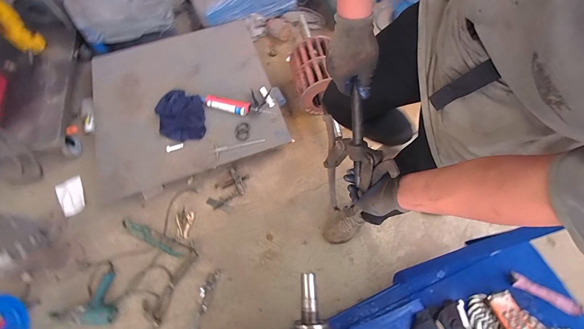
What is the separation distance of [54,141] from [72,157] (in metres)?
0.117

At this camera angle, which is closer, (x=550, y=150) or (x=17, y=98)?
(x=550, y=150)

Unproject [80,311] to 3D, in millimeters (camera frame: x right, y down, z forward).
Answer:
(-889, 616, 1070)

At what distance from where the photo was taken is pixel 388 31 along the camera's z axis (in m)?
0.612

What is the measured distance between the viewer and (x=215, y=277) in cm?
115.2

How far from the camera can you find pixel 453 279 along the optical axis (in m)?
0.925

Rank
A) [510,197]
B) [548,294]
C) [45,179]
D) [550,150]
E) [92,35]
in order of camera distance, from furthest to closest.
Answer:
[92,35], [45,179], [548,294], [550,150], [510,197]

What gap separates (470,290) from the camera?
2.970 feet

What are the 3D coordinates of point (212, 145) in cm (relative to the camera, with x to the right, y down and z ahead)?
(-40.2, -9.3, 129.0)

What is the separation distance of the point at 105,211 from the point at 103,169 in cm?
22.4

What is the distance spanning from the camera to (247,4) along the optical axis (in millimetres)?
1597

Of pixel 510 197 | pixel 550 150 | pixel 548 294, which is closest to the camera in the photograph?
pixel 510 197

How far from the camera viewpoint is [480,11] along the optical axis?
0.304 metres

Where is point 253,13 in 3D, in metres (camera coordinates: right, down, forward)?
(-0.249, -0.979, 1.650)

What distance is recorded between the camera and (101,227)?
48.29 inches

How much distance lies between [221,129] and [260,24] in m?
0.848

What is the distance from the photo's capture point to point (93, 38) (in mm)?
1484

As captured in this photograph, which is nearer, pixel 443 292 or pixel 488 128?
pixel 488 128

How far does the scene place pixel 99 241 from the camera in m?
1.208

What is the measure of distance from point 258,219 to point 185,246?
36.2 cm

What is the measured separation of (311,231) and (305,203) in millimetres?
139

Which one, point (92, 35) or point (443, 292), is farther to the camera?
point (92, 35)

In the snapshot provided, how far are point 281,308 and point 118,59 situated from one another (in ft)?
5.203
